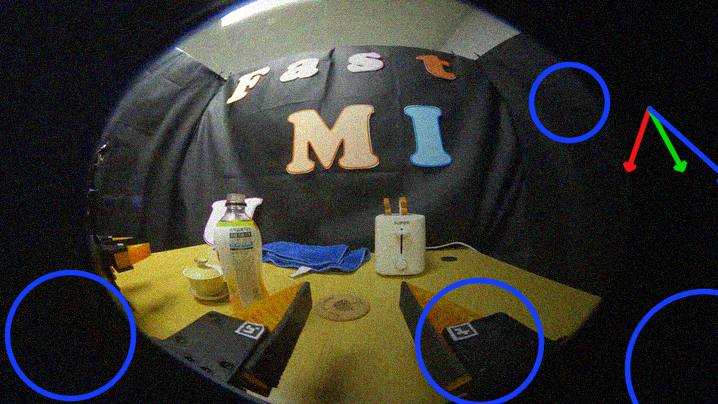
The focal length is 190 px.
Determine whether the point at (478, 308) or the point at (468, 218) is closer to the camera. the point at (478, 308)
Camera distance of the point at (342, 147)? roughly 73 centimeters
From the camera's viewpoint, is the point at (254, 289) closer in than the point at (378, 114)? yes
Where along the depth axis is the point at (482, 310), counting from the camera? roughly 21 centimeters
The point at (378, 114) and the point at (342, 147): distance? roughly 23 centimeters
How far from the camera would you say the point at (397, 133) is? roughly 71 centimeters
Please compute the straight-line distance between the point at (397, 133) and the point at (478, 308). roughly 73 centimeters
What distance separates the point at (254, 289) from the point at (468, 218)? roughly 79 centimeters
